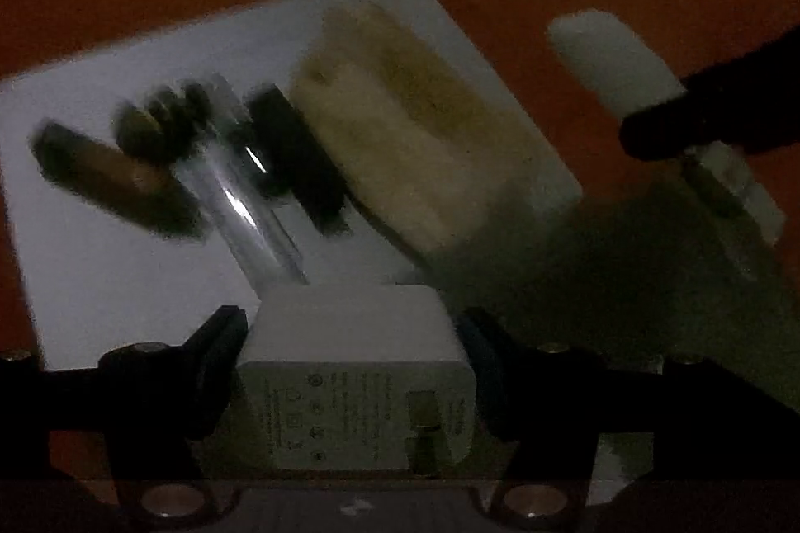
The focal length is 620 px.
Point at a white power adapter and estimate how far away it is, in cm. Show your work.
Pixel: (356, 379)
Edge pixels: (240, 379), (475, 379)
Size in the image = 475 - 240 = 235 px
Actual size ≈ 4.4 cm
Distance = focal length × actual size / size in the image = 620 × 4.4 / 235 = 11.6 cm
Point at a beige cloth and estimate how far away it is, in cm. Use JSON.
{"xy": [409, 130], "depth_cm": 35.4}
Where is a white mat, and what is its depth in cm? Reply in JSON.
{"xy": [97, 247], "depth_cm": 34.8}
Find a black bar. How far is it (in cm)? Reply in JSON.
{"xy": [298, 155], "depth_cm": 37.0}
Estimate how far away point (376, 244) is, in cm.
36.8
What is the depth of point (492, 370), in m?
0.11
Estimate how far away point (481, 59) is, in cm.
48.5
